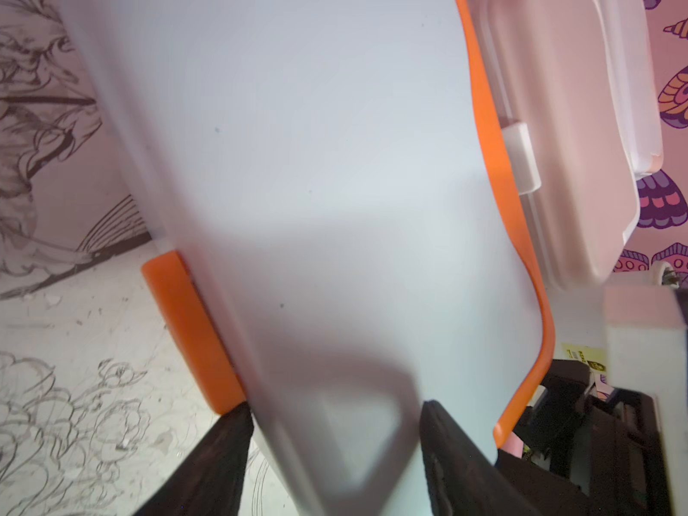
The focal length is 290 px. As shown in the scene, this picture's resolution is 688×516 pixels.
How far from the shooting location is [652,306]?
4.30 inches

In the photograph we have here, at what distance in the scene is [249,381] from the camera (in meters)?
0.07

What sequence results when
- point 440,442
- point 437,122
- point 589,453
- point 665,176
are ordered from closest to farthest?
point 440,442 < point 437,122 < point 589,453 < point 665,176

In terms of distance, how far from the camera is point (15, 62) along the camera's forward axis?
154 millimetres

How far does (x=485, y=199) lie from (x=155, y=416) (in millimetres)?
224

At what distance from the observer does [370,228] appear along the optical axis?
3.35 inches

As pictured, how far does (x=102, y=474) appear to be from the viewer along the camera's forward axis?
16.6 cm

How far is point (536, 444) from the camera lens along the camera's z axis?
19.2 cm

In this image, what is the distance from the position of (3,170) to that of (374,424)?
8.71 inches

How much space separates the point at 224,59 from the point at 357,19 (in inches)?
1.75

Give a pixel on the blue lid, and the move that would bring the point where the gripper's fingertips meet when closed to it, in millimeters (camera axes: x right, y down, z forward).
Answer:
(319,179), offset (-4, -68, -22)

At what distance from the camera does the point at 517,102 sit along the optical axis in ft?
0.64

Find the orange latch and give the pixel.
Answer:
(189, 330)

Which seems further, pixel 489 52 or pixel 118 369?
pixel 489 52

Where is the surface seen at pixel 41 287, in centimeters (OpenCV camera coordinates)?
(-16.7, 1.5, 15.6)

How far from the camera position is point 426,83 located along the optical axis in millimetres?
103

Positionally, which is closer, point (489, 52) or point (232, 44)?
point (232, 44)

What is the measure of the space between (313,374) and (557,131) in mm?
215

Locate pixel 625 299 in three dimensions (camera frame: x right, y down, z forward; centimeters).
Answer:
(11.3, 1.5, 11.9)
